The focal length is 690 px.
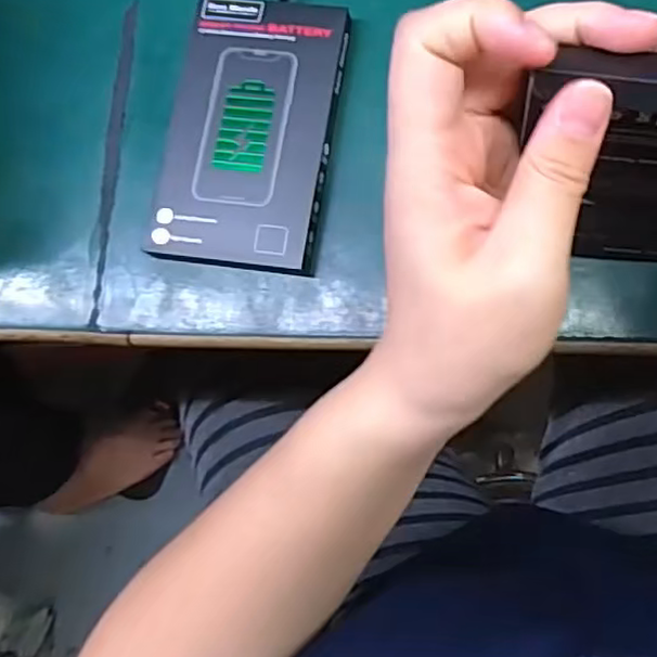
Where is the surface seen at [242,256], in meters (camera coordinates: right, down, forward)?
(-0.038, -0.035, 0.331)

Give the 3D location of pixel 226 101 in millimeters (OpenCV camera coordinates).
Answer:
(-48, -112, 337)

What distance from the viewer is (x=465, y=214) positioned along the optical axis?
0.622ft

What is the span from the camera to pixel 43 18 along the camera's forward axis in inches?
15.00

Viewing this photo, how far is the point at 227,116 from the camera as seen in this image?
336 millimetres

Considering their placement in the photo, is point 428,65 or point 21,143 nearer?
point 428,65

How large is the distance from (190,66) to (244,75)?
0.03 m

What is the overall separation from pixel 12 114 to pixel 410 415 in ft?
0.93

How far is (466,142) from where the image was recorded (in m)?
0.19

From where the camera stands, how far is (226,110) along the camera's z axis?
0.34m

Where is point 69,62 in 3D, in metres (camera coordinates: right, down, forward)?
(-0.133, -0.142, 0.376)

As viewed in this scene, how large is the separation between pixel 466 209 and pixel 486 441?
2.672 ft

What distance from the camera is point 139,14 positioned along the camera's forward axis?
1.205 feet

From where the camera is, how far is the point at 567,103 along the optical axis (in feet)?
0.59

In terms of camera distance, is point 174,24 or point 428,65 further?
point 174,24

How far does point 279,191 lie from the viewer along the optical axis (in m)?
0.33

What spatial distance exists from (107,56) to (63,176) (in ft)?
0.22

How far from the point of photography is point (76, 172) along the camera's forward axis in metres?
0.37

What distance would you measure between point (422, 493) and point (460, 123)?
0.40 m

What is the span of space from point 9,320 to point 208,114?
13.9cm
